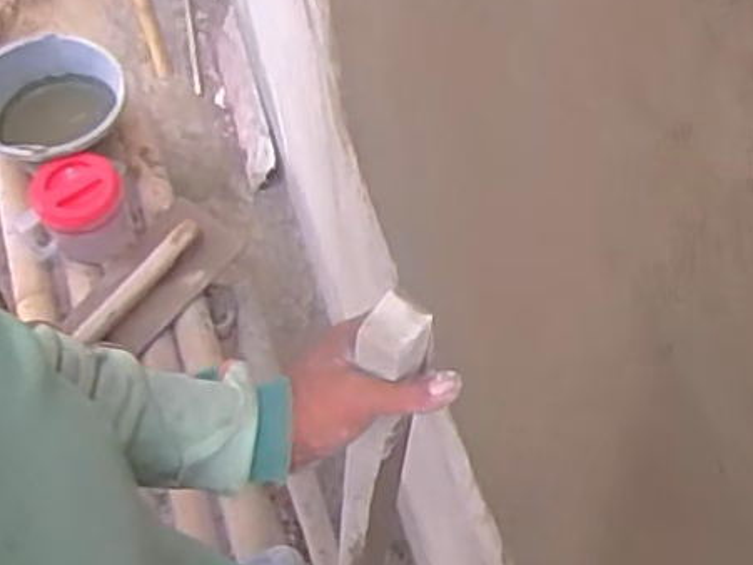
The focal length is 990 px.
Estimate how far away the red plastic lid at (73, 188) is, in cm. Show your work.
Endpoints: (27, 191), (121, 191)
Physical size ≈ 15.0 cm
Apparent size = 121 − 27 = 94 px
Distance = focal length × physical size / apparent size = 990 × 15.0 / 94 = 158.0 cm
